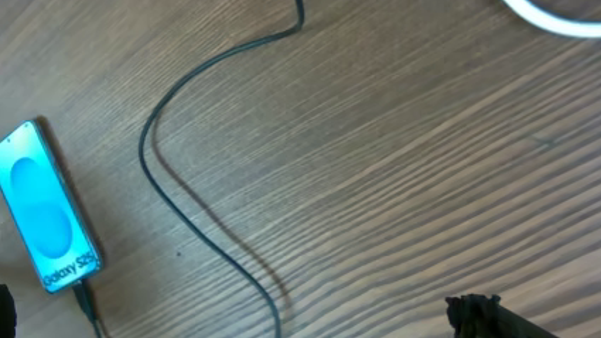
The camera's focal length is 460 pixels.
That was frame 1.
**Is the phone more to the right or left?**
left

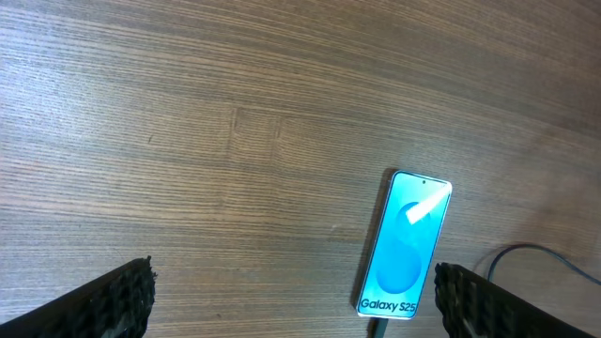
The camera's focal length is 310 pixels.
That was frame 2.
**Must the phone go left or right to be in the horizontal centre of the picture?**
left

